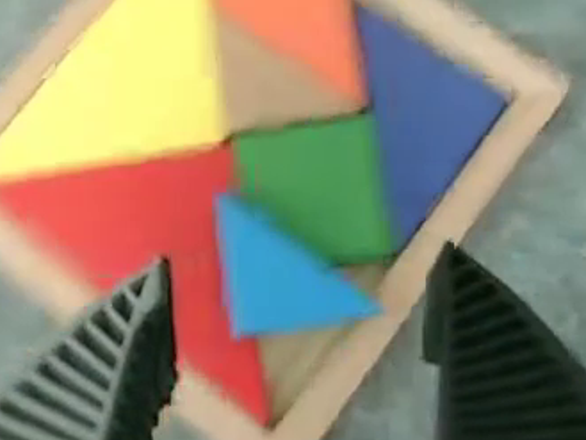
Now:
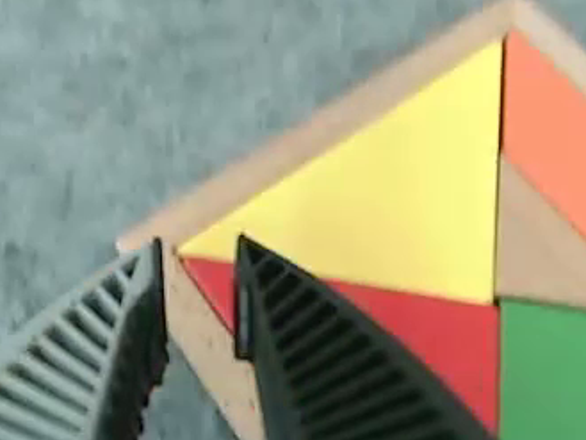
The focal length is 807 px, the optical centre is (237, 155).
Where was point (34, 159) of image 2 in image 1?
out of view
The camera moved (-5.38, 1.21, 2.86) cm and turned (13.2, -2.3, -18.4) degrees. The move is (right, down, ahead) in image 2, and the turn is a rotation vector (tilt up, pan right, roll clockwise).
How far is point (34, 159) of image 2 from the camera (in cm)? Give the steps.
Match in image 1: out of view, so can't triangulate
Estimated depth ≈ 19.3 cm
